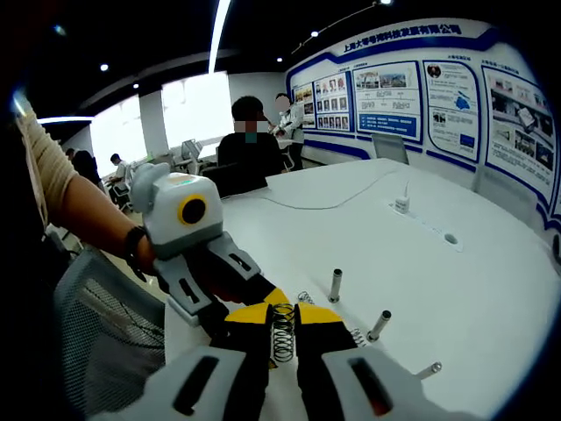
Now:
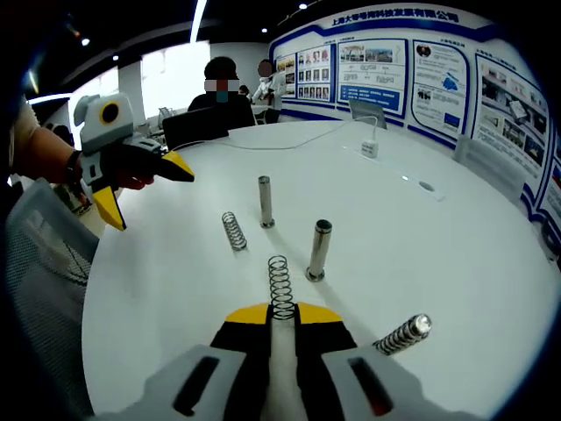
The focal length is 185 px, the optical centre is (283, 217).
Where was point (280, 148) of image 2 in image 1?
[323, 208]
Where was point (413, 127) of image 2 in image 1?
[431, 152]
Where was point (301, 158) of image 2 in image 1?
[345, 221]
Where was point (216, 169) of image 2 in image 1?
[270, 235]
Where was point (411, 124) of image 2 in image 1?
[429, 149]
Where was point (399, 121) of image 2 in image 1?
[418, 147]
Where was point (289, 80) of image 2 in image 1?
[308, 110]
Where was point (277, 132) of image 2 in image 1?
[314, 184]
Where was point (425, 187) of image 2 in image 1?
[450, 240]
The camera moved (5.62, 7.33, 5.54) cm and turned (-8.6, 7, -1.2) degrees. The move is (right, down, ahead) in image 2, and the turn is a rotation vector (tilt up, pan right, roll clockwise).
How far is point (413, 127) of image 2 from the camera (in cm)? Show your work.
In image 1: (431, 152)
Lens distortion: too large to triangulate
Depth by eye ≈ 152.6 cm
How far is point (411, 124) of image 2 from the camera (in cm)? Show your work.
In image 1: (429, 149)
Lens distortion: too large to triangulate
Depth by eye ≈ 152.6 cm
